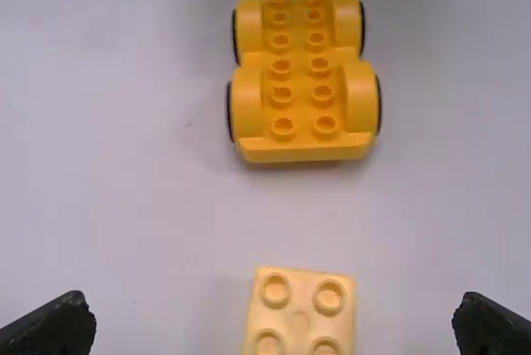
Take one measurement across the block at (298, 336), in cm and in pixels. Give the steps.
True span ~ 3.1 cm
Edges: (245, 335), (353, 339)
Span in the image = sqrt((353 - 245)**2 + (339 - 335)**2) = 108 px
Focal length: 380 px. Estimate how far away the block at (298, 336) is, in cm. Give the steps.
Distance from the camera = focal length * true span / span in the image = 380 * 3.1 / 108 = 10.9 cm
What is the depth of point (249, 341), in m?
0.11
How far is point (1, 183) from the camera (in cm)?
16.7
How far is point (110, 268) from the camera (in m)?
0.14
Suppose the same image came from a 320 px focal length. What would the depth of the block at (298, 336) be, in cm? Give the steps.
Distance from the camera = focal length * true span / span in the image = 320 * 3.1 / 108 = 9.2 cm
